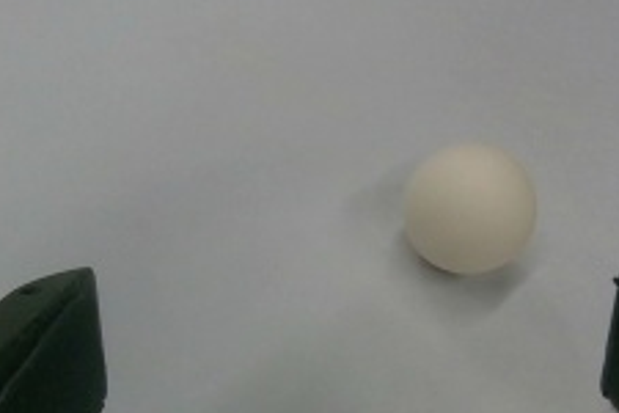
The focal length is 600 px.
Give me the width of the white ball, please.
Answer: 3.7 centimetres
what depth is the white ball at
Answer: 16.9 centimetres
